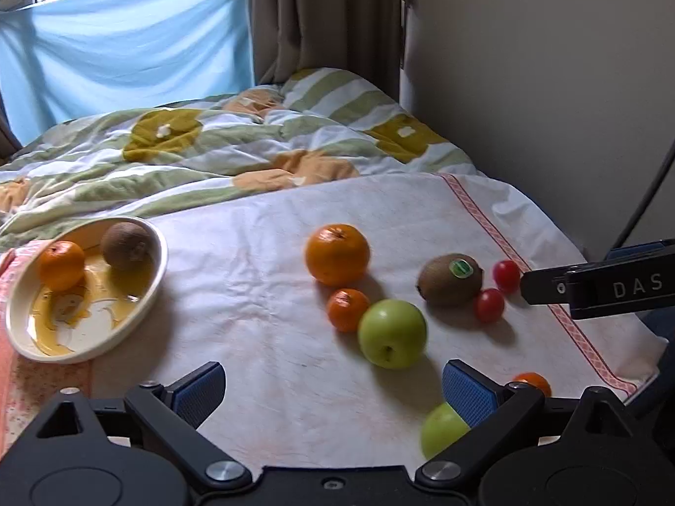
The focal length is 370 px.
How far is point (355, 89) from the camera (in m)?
1.067
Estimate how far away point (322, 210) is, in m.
0.435
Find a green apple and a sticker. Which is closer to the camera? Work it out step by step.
Green apple: at (392, 330), depth ~ 26.2 cm
Sticker: at (460, 268), depth ~ 31.9 cm
Depths: 26.2 < 31.9
Answer: green apple
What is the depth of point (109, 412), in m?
0.082
